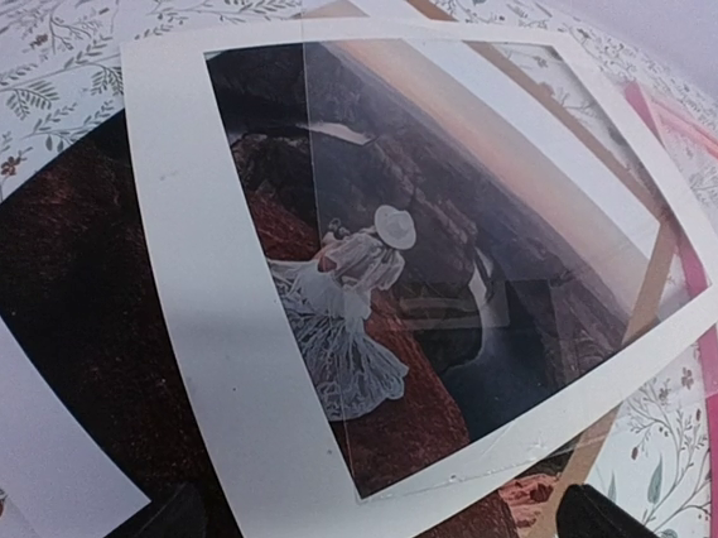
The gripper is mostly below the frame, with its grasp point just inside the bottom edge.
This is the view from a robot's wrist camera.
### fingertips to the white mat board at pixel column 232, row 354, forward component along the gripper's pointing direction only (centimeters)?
8.2 cm more.

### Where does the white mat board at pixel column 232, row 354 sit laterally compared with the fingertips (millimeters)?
Around 62 mm to the left.

